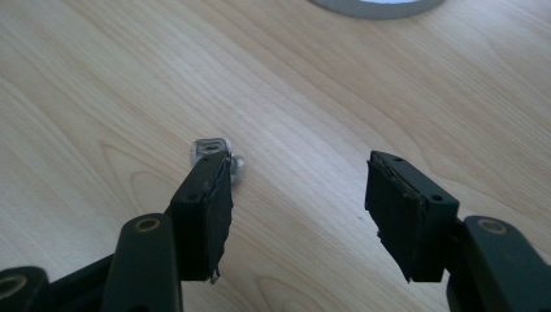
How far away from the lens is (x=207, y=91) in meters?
0.19

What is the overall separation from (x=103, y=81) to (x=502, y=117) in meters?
0.27

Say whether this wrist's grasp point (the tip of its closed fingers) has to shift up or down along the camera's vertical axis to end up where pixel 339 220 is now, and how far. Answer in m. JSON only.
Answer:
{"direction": "down", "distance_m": 0.033}

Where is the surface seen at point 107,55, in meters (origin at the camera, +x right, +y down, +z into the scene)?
(-0.117, -0.070, 0.195)

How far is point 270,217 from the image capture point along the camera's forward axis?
6.78 inches

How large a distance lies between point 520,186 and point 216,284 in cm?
20.0

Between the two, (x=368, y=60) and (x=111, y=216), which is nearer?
(x=111, y=216)

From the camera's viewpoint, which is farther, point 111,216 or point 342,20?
point 342,20

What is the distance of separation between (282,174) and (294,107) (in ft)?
0.15

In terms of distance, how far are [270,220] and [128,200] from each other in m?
0.09

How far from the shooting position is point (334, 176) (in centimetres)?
17.9

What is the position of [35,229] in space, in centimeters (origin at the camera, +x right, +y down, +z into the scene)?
(-14.3, 4.4, 16.7)

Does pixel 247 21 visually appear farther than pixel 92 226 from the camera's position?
Yes

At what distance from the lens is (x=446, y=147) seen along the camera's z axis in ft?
0.61

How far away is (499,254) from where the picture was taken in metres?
0.06

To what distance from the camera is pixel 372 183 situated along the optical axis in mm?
90

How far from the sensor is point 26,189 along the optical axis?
17.3 centimetres

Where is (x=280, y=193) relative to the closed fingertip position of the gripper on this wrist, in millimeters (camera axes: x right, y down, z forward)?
(-6, 17, 63)

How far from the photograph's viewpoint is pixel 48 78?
190 millimetres

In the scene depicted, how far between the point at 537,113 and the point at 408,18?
110 mm

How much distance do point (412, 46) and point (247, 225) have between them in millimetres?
170

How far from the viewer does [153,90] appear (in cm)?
19.0

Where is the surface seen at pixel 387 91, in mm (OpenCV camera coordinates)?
(77, -44, 193)

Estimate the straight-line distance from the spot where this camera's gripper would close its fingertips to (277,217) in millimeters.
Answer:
68

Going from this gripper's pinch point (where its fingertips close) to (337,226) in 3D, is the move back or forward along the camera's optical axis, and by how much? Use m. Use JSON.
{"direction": "forward", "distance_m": 0.059}
